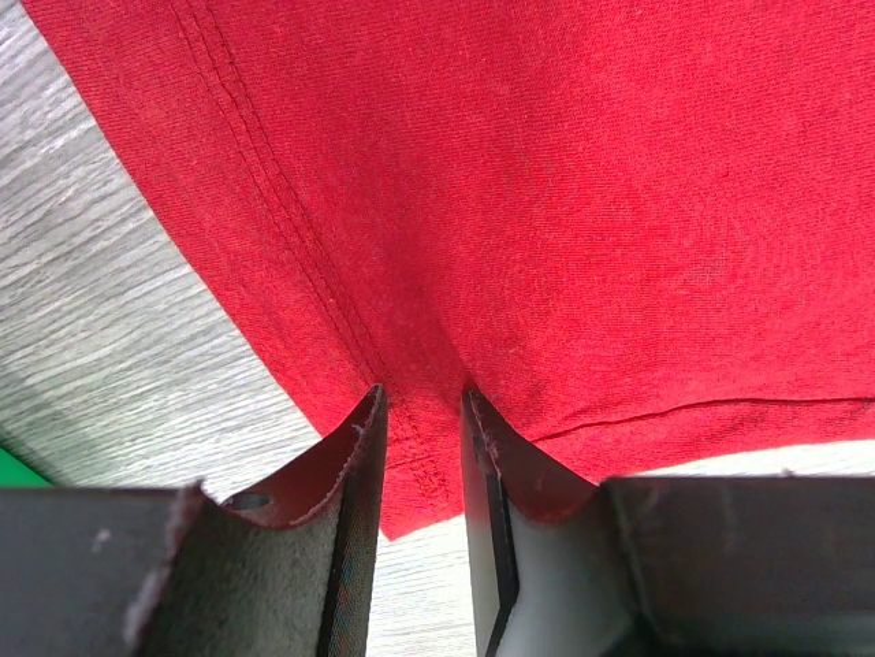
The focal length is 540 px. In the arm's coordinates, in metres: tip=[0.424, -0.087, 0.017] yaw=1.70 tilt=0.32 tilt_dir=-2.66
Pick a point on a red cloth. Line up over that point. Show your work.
Red cloth: at (588, 211)
Where the gripper would land: (427, 395)
Gap right in the picture ≈ 0.036 m
Gap up in the picture ≈ 0.055 m
Picture right, in the arm's axes = (cos(yaw), sin(yaw)) = (cos(1.70), sin(1.70)) = (-0.129, 0.992)
Picture up, in the arm's axes = (-sin(yaw), cos(yaw)) = (-0.992, -0.129)
Move = gap right × picture right + gap up × picture up = 0.036 × (-0.129, 0.992) + 0.055 × (-0.992, -0.129) = (-0.059, 0.029) m
New position = tip + move = (0.424, -0.087) + (-0.059, 0.029) = (0.365, -0.058) m
Length of the move = √((-0.059)² + 0.029²) = 0.066 m
Lined up to begin with (within 0.02 m)? 0.066 ≥ 0.02, so no
